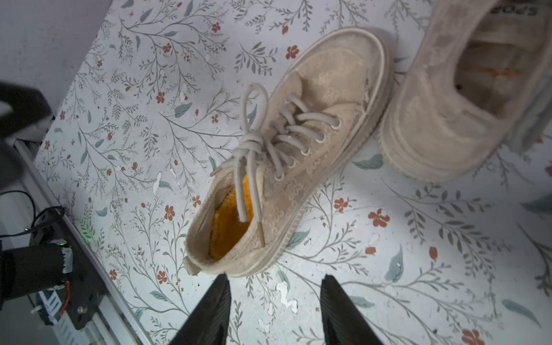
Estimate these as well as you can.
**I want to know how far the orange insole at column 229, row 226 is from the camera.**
Roughly 18.1 centimeters.

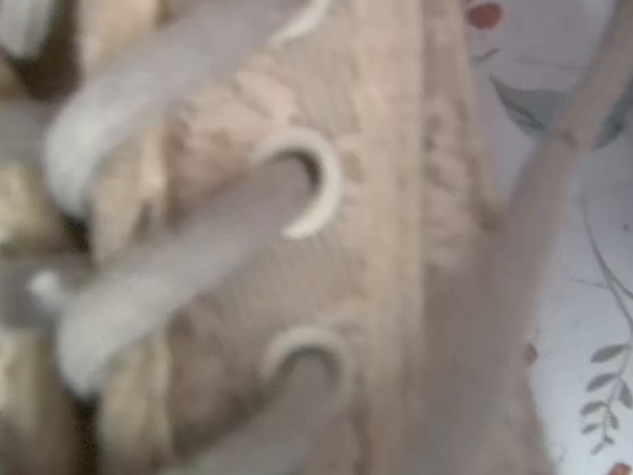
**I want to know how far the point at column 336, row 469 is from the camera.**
Roughly 6.0 centimeters.

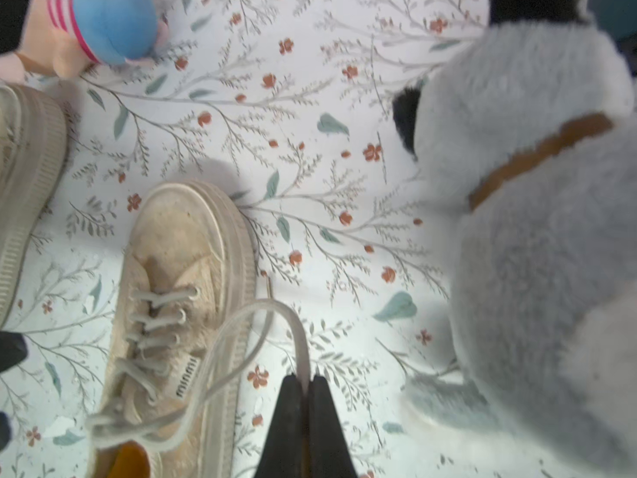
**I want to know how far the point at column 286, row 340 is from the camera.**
Roughly 23.9 centimeters.

